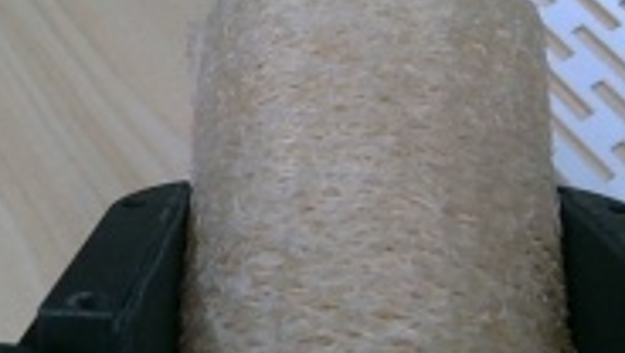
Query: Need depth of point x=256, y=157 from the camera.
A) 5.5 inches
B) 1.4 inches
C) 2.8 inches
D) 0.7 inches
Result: C) 2.8 inches
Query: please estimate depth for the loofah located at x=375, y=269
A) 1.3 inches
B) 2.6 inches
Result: B) 2.6 inches
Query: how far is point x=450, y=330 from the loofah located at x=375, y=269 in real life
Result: 0.3 inches
